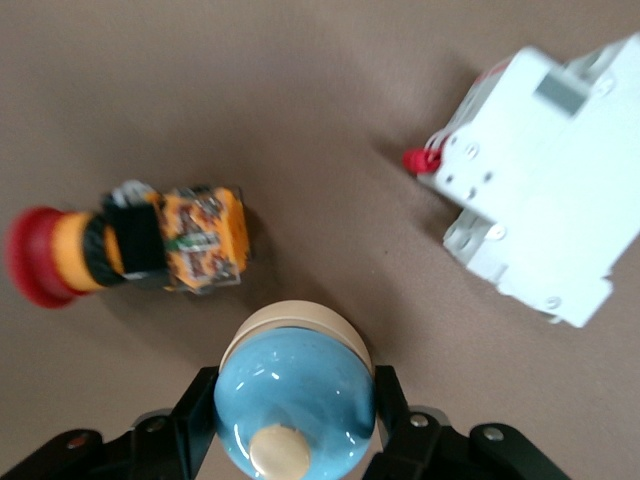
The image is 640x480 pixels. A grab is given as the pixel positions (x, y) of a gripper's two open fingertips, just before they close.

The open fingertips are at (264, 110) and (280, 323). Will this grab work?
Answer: No

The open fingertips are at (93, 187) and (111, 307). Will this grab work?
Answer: Yes

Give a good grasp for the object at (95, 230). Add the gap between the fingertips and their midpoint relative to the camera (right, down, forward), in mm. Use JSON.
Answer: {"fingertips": [[133, 151], [170, 303]], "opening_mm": 62, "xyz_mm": [-67, -4, 152]}

